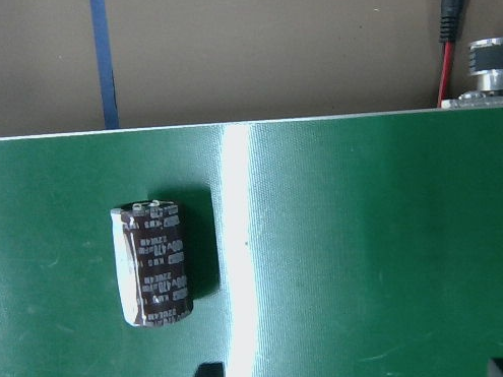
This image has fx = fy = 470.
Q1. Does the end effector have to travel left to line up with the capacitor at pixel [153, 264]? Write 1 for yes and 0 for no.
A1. 1

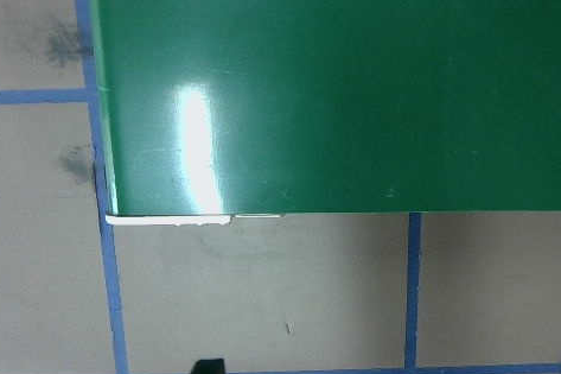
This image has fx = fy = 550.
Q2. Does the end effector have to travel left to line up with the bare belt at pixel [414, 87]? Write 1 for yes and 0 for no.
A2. 0

